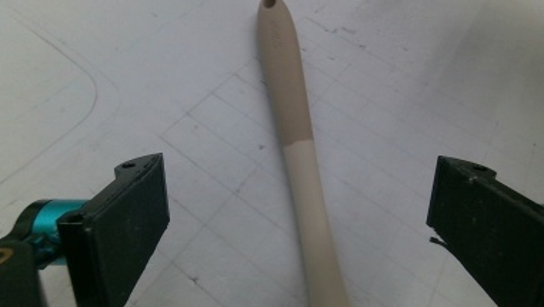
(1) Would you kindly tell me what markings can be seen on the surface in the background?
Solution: The surface has thin, faint lines crossing in a grid-like pattern, along with some small smudges.
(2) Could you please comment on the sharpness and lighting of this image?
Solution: The image is somewhat soft and grainy, with dull lighting.
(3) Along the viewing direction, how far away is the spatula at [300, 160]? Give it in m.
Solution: Approx. 0.156 m.
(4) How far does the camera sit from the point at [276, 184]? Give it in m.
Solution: Approx. 0.150 m.
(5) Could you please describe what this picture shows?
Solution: A long, slender tan and beige object, resembling a utensil handle with a hole at one end, lies on a pale surface between two black gripper fingers.
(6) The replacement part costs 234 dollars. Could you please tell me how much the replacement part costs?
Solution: 234 dollars
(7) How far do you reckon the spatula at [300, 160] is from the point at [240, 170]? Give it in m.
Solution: Approx. 0.030 m.
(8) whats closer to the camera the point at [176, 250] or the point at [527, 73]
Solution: The point at [176, 250].
